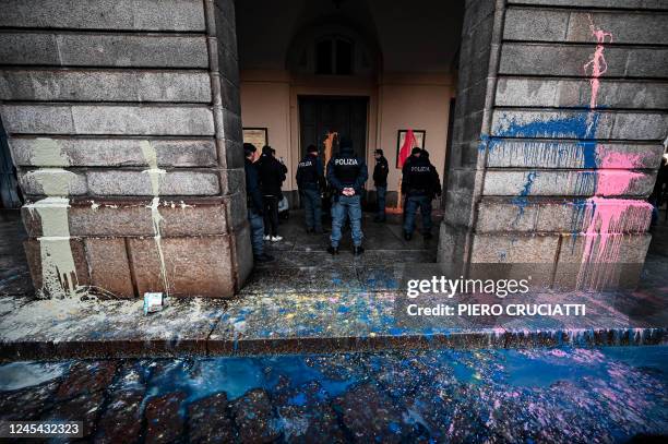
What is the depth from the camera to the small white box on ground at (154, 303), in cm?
339.8
